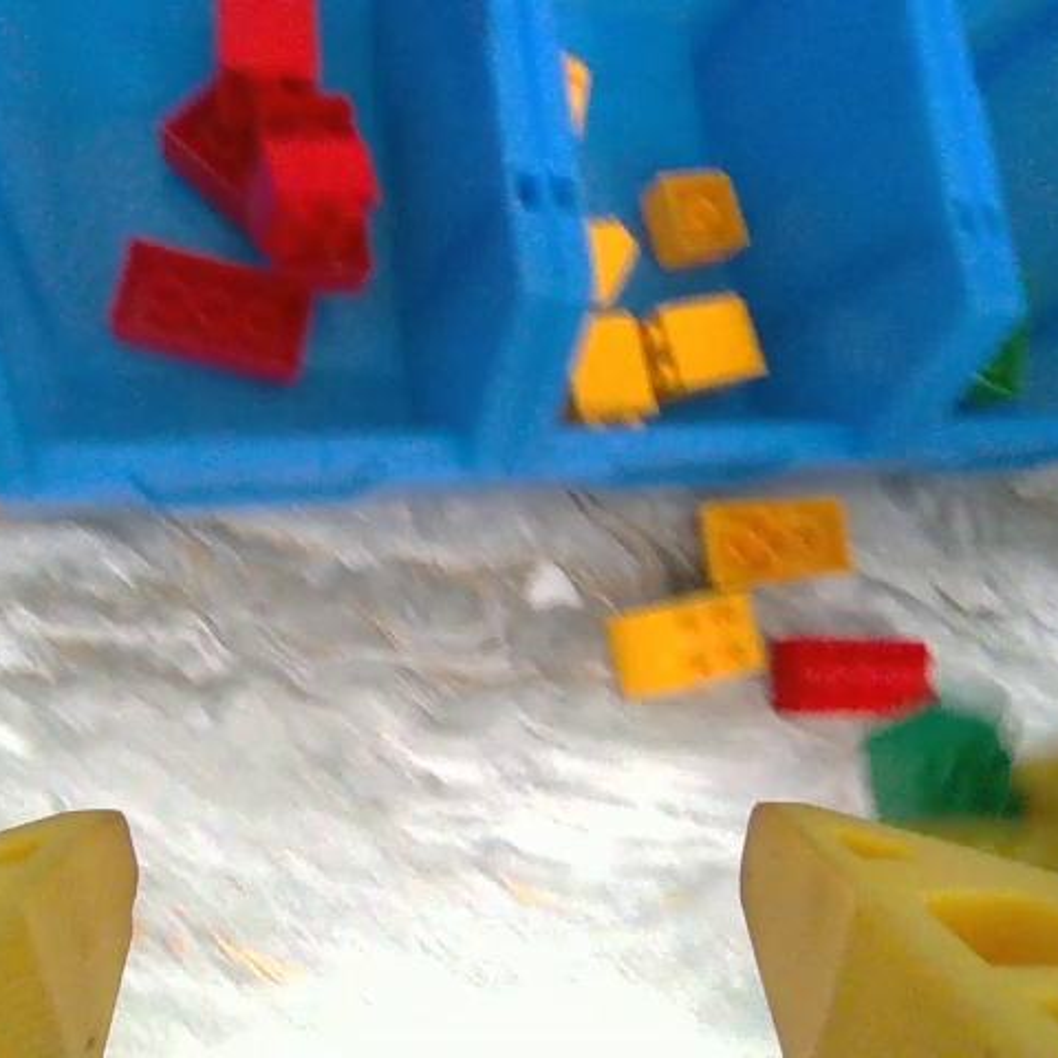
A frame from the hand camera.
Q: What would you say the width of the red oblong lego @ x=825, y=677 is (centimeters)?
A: 3.0 centimeters
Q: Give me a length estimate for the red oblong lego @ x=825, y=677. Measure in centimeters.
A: 6.5 centimeters
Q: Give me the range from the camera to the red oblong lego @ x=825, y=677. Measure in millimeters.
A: 340 millimeters
